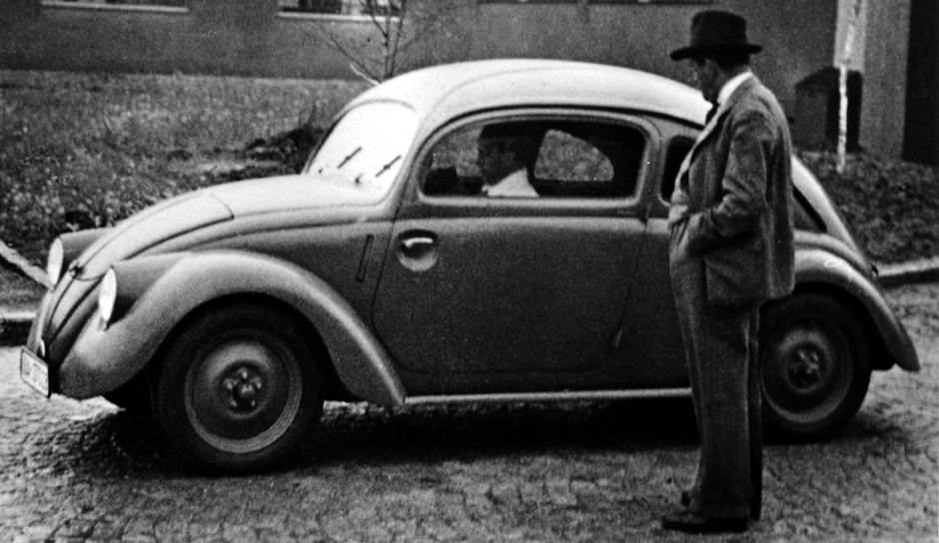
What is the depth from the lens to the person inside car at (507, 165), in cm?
605.5
